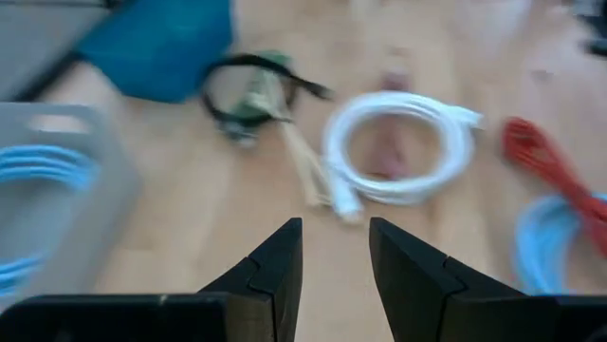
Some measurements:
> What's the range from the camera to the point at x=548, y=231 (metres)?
0.239 m
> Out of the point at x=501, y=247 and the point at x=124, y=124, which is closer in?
the point at x=501, y=247
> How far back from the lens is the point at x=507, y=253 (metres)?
0.237 m
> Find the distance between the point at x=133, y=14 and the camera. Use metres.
0.412 m
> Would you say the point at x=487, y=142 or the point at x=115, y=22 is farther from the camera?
the point at x=115, y=22
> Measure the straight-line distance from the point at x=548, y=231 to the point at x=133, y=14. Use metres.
0.528 m
